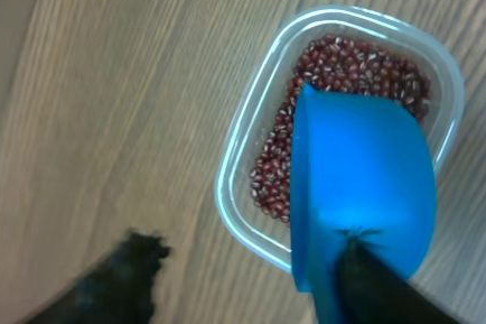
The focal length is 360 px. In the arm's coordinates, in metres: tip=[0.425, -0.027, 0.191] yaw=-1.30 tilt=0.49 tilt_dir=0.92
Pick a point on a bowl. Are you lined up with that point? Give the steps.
Bowl: at (260, 232)
Going straight down, the gripper lands at: (329, 155)
Error right in the picture ≈ -0.036 m
Error up in the picture ≈ -0.043 m
Picture right, in the arm's axes = (cos(yaw), sin(yaw)) = (cos(-1.30), sin(-1.30)) = (0.267, -0.964)
Picture up, in the arm's axes = (-sin(yaw), cos(yaw)) = (0.964, 0.267)
Move = error right * picture right + error up * picture up = -0.036 * (0.267, -0.964) + (-0.043) * (0.964, 0.267) = (-0.051, 0.023) m
Target = tip + move = (0.425, -0.027) + (-0.051, 0.023) = (0.374, -0.004) m
Distance to move = sqrt((-0.051)^2 + 0.023^2) = 0.056 m
Lined up (within 0.02 m)? 0.056 >= 0.02, so no
